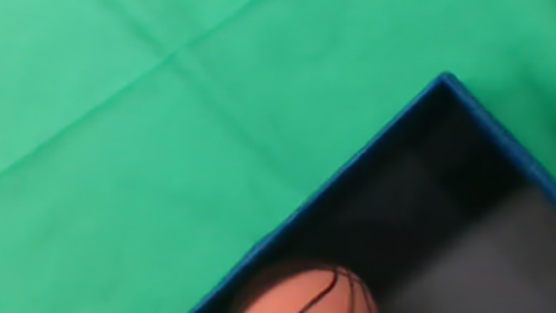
Work out how far the point at (321, 301) is from the camera's viewpoint. (Unit: cm) Round it. Answer in JSON. Answer: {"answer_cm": 29}
Based on this photo, what's the distance between the point at (109, 108) and the point at (454, 273), in cm? Round it. Answer in JSON. Answer: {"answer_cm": 17}
What's the z-distance of the point at (454, 273) from the camera, in cm? Round it. Answer in JSON. Answer: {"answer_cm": 33}
Which object, the point at (343, 139) or the point at (317, 303), has more distance to the camera? Answer in JSON. Answer: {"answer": "point at (343, 139)"}
